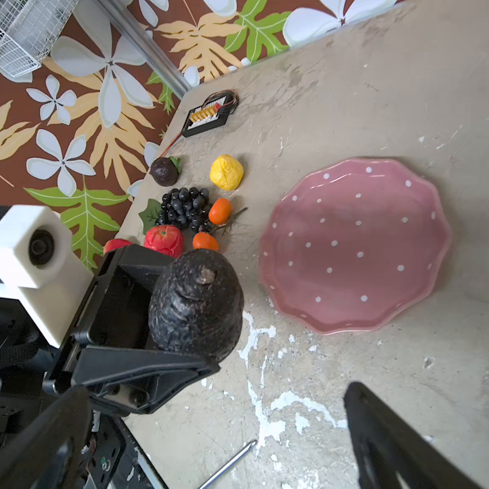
How far apart are the fingertips and the red apple @ 164,236 (millimeters)? No need to be exact. Answer in a sentence.
The Euclidean distance from the gripper fingertips to the red apple @ 164,236 is 385 mm.
fingers to the pink dotted fruit bowl @ 355,241 how far
Measure in millimeters. No need to be exact. Reply in plain English.
Straight-line range from the fingertips to the pink dotted fruit bowl @ 355,241: 267 mm.
